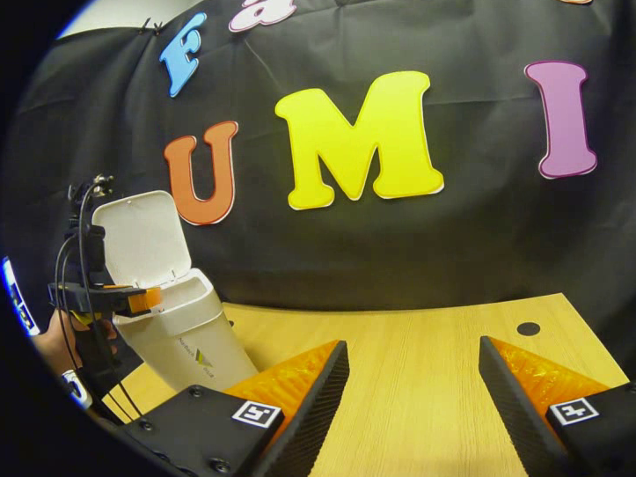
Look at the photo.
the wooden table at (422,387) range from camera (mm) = 436
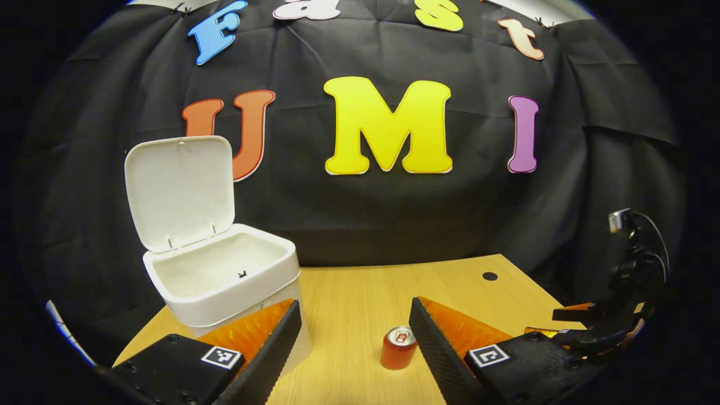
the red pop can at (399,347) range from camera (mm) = 274
